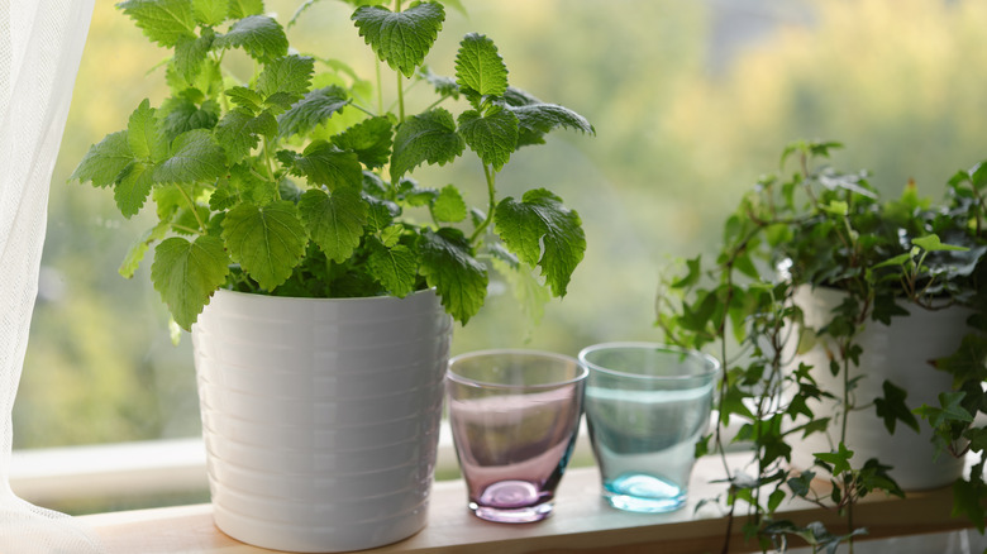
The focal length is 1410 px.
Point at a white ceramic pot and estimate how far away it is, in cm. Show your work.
Pixel: (901, 371)
Edges: (840, 292), (906, 490)
Span in the image = √((906 − 840)² + (490 − 292)²) = 209 px
Real span ≈ 11.6 cm
Depth = focal length × real span / span in the image = 1410 × 11.6 / 209 = 78.3 cm
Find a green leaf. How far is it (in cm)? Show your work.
Pixel: (543, 235)
Edges: (511, 197), (572, 271)
Span in the image = √((572 − 511)² + (271 − 197)²) = 96 px
Real span ≈ 4.4 cm
Depth = focal length × real span / span in the image = 1410 × 4.4 / 96 = 64.6 cm
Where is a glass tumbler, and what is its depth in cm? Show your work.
Pixel: (647, 420)
Edges: (644, 511), (648, 343)
Span in the image = √((648 − 644)² + (511 − 343)²) = 168 px
Real span ≈ 9.4 cm
Depth = focal length × real span / span in the image = 1410 × 9.4 / 168 = 78.9 cm
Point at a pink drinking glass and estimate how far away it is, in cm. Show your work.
Pixel: (514, 429)
Edges: (509, 521), (518, 350)
Span in the image = √((518 − 509)² + (521 − 350)²) = 171 px
Real span ≈ 9.2 cm
Depth = focal length × real span / span in the image = 1410 × 9.2 / 171 = 75.9 cm
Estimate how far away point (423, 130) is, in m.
0.657
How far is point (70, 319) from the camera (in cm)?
82.3
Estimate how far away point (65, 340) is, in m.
0.822
